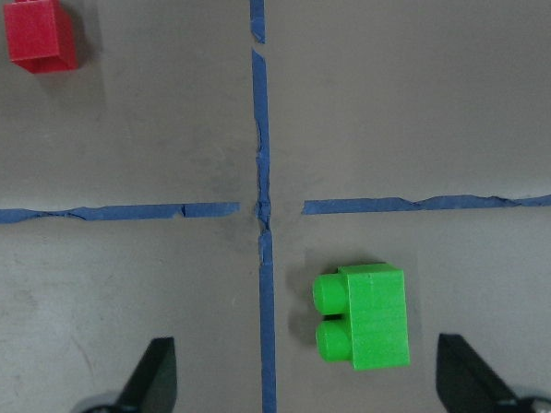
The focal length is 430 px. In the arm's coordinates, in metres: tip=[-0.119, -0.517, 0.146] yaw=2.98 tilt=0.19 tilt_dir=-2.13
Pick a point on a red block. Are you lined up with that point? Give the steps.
Red block: at (40, 34)
Spot straight below the gripper: (274, 285)
Error right in the picture ~ -0.148 m
Error up in the picture ~ 0.167 m
Picture right, in the arm's axes = (cos(yaw), sin(yaw)) = (cos(2.98), sin(2.98)) = (-0.987, 0.161)
Picture up, in the arm's axes = (-sin(yaw), cos(yaw)) = (-0.161, -0.987)
Move = error right * picture right + error up * picture up = -0.148 * (-0.987, 0.161) + 0.167 * (-0.161, -0.987) = (0.119, -0.189) m
Target = tip + move = (-0.119, -0.517) + (0.119, -0.189) = (0.000, -0.706) m
Length of the move = sqrt(0.119**2 + (-0.189)**2) = 0.223 m
Lined up (within 0.02 m)? 0.223 >= 0.02, so no
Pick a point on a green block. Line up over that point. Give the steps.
Green block: at (365, 335)
Spot straight below the gripper: (274, 285)
Error right in the picture ~ 0.055 m
Error up in the picture ~ -0.028 m
Picture right, in the arm's axes = (cos(yaw), sin(yaw)) = (cos(2.98), sin(2.98)) = (-0.987, 0.161)
Picture up, in the arm's axes = (-sin(yaw), cos(yaw)) = (-0.161, -0.987)
Move = error right * picture right + error up * picture up = 0.055 * (-0.987, 0.161) + (-0.028) * (-0.161, -0.987) = (-0.050, 0.036) m
Target = tip + move = (-0.119, -0.517) + (-0.050, 0.036) = (-0.169, -0.481) m
Length of the move = sqrt((-0.050)**2 + 0.036**2) = 0.062 m
Lined up before the move (within 0.02 m)? 0.062 >= 0.02, so no
